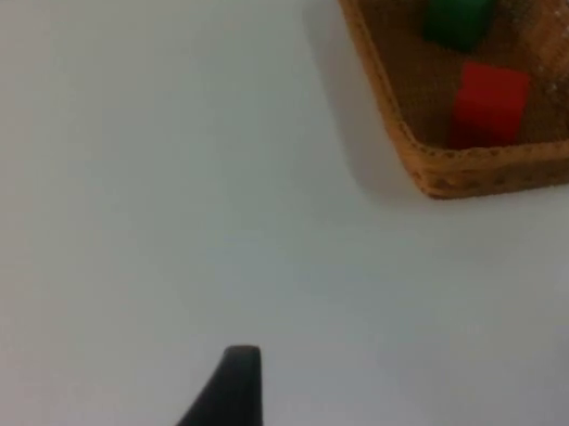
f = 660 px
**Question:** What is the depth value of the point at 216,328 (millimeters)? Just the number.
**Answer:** 445

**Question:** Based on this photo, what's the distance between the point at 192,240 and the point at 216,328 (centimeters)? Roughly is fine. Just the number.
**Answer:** 8

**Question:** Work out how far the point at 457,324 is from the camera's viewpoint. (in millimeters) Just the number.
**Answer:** 450

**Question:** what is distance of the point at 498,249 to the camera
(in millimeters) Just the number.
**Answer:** 490

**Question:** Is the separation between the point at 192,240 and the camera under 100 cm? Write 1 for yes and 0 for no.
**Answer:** 1

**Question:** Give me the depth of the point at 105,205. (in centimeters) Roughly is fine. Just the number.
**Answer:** 51

